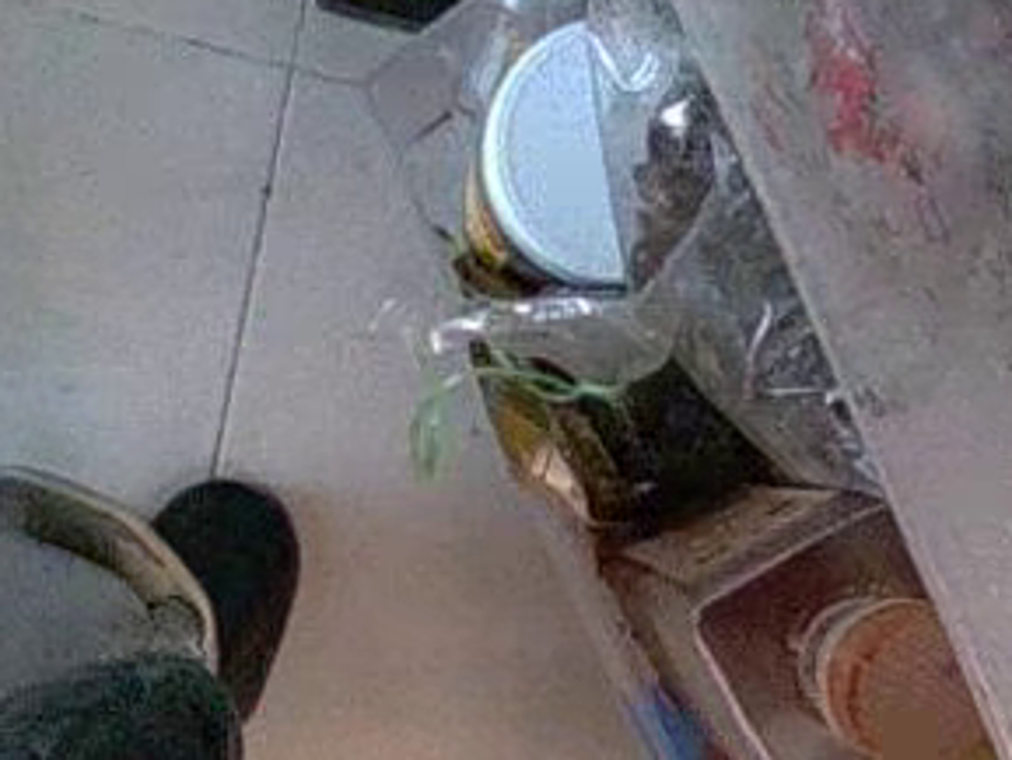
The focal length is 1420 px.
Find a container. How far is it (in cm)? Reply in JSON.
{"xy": [541, 211], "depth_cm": 41.0}
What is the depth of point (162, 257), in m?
0.596
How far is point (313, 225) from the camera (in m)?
0.603
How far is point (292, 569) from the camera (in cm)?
61.5
